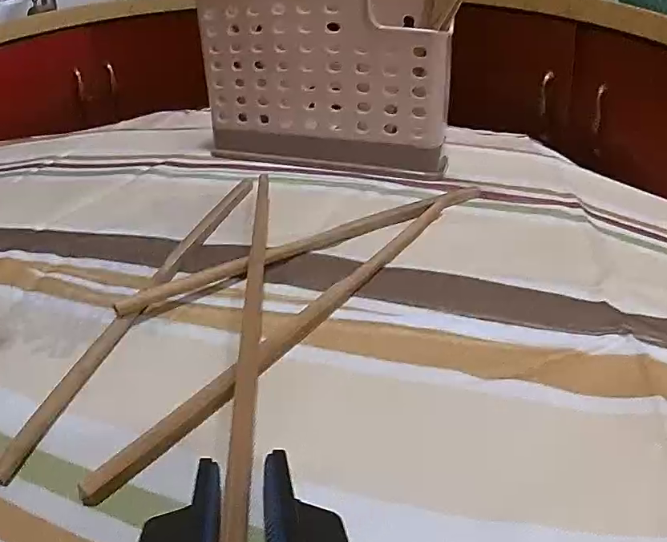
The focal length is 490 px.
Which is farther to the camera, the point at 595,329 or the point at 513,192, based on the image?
the point at 513,192

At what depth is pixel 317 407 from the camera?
151 mm

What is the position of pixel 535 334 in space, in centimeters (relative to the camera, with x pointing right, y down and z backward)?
(8.4, 2.3, -18.9)

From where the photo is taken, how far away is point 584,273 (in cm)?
23.6

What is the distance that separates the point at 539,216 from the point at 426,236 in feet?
0.301

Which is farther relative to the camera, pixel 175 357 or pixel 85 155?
pixel 85 155

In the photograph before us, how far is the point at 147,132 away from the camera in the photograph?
1.559 feet

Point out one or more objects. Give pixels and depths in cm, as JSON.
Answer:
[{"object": "striped tablecloth", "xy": [515, 373], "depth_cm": 16.9}, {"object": "perforated beige utensil holder", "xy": [324, 77], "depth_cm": 32.9}]

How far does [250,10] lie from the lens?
0.319 meters

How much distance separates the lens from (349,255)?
240 millimetres

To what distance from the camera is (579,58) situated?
1.911 ft

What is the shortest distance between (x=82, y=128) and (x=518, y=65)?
0.766 m

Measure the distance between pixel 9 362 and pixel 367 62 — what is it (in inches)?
11.02

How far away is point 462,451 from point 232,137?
1.032 ft

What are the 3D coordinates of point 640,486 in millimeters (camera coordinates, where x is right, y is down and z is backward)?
(102, 61, -124)

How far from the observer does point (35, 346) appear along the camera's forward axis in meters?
0.171

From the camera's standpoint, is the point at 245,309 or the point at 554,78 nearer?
the point at 245,309

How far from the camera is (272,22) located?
317 millimetres
